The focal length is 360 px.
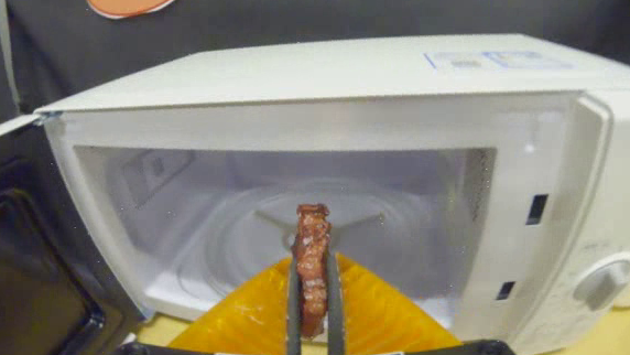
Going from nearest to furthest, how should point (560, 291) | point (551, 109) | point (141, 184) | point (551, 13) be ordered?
point (551, 109)
point (560, 291)
point (141, 184)
point (551, 13)

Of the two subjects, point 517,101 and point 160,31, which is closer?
point 517,101

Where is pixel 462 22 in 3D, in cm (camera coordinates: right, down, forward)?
(24.5, -27.5, 49.1)

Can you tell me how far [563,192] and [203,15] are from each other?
0.61 metres

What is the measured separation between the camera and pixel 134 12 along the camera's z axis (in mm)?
552

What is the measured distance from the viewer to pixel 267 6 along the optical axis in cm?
52.8

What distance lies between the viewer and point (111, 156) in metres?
0.26

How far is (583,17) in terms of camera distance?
1.392ft

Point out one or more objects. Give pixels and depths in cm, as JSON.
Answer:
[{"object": "food", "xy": [311, 257], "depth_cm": 14.0}]

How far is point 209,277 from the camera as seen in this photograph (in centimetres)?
32.7

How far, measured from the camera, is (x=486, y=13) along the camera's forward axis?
474mm

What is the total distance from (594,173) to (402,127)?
10.4cm

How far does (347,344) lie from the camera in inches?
3.50

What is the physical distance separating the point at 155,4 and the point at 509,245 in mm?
682

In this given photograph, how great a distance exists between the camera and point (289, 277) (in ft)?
0.42

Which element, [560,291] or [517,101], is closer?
[517,101]

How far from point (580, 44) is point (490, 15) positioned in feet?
0.61

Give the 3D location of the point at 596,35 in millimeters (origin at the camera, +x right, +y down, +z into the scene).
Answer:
(506, -251, 433)
